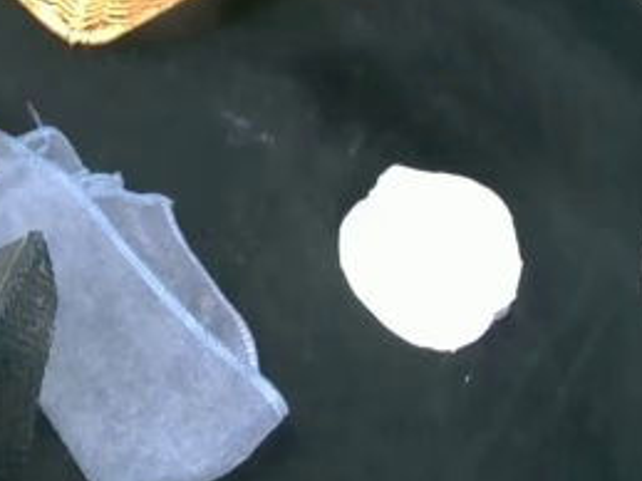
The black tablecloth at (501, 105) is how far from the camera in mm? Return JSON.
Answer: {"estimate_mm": 594}
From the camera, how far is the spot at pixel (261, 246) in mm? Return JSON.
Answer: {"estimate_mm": 431}
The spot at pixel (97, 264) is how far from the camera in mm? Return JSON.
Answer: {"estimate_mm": 358}
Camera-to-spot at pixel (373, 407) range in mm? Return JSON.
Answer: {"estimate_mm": 406}
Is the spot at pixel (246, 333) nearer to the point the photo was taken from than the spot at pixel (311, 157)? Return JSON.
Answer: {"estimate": true}
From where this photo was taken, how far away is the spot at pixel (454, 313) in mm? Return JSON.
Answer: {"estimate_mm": 445}
